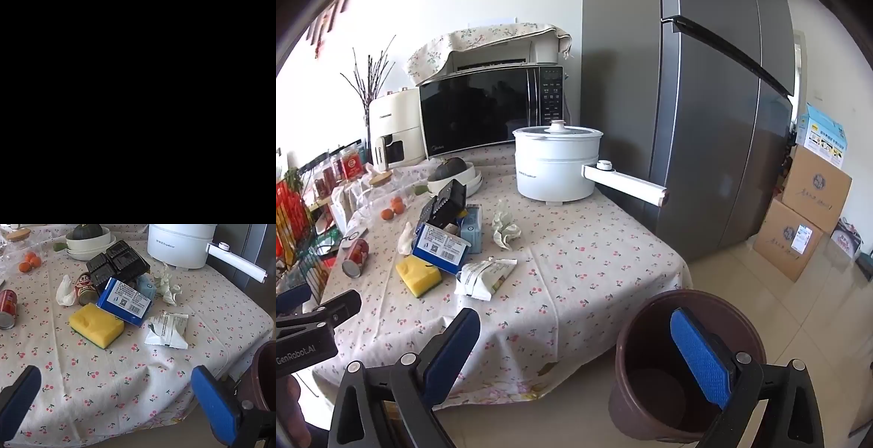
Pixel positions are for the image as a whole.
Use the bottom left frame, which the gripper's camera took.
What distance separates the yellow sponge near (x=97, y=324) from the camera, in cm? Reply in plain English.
The distance between the lens and the yellow sponge near (x=97, y=324) is 31.1 cm.
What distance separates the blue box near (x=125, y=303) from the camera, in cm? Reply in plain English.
The distance between the lens and the blue box near (x=125, y=303) is 31.4 cm.
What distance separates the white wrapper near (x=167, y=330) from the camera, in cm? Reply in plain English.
The distance between the lens and the white wrapper near (x=167, y=330) is 31.1 cm.
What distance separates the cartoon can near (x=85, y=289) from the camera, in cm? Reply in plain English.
The distance between the lens and the cartoon can near (x=85, y=289) is 34.5 cm.
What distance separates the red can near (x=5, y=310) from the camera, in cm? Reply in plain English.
The distance between the lens and the red can near (x=5, y=310) is 28.1 cm.
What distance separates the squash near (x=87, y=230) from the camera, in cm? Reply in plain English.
The distance between the lens and the squash near (x=87, y=230) is 47.2 cm.
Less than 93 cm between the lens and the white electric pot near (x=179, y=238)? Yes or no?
Yes.
